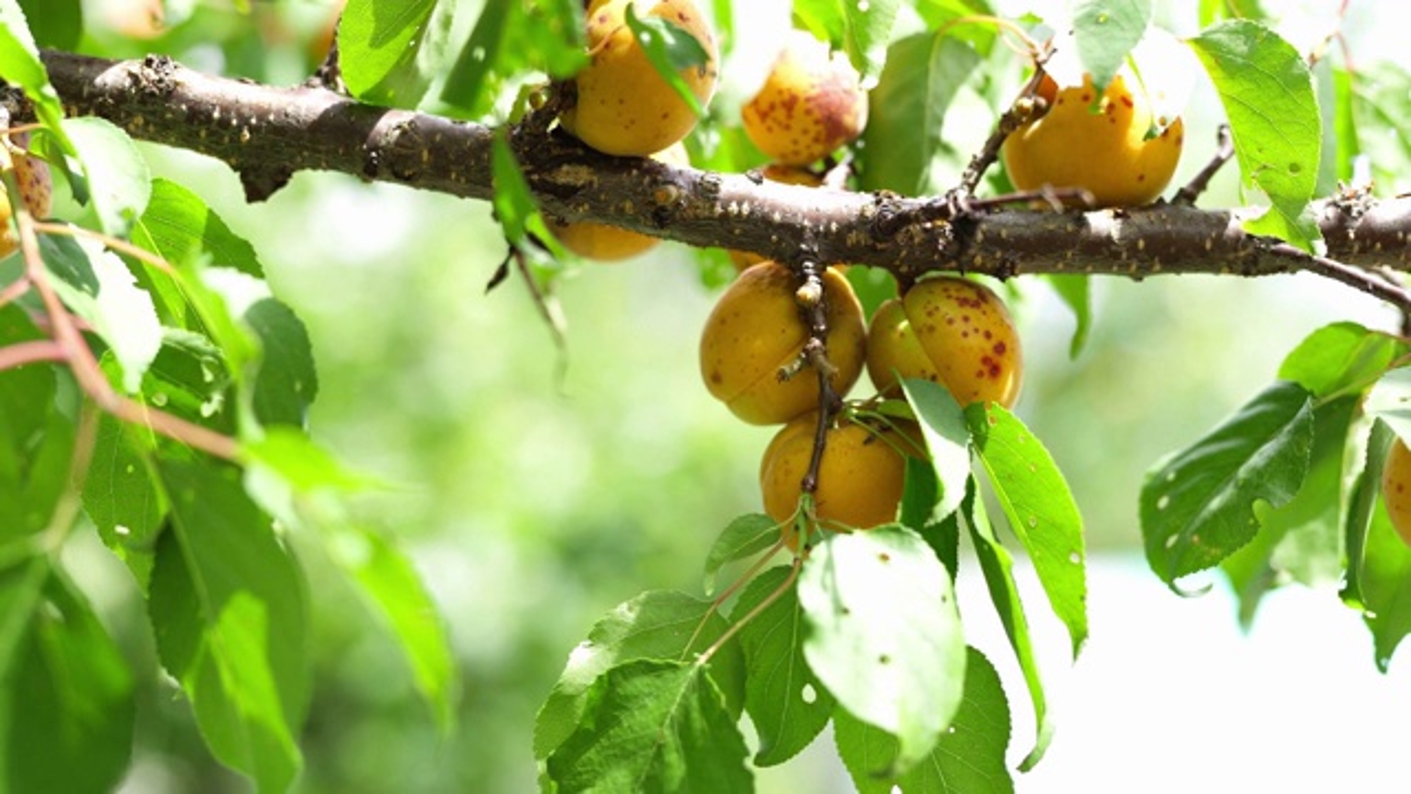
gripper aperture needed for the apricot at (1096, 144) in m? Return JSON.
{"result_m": 0.047}
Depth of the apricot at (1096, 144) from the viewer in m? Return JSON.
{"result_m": 0.643}
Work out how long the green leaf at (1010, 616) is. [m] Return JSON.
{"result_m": 0.065}
